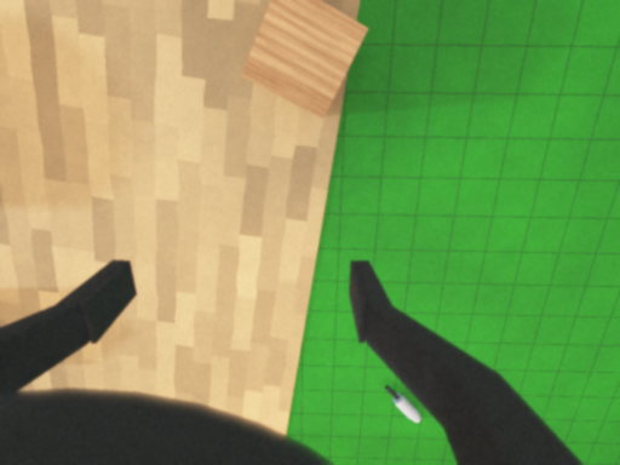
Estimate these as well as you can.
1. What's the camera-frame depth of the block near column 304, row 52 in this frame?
approx. 146 millimetres
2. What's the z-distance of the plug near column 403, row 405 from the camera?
approx. 253 millimetres
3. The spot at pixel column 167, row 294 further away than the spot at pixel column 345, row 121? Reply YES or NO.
YES
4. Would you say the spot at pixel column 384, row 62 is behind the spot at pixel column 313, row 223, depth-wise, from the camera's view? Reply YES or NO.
NO
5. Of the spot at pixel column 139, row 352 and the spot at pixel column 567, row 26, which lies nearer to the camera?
the spot at pixel column 567, row 26
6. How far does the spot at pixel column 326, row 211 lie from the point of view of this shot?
approx. 212 millimetres
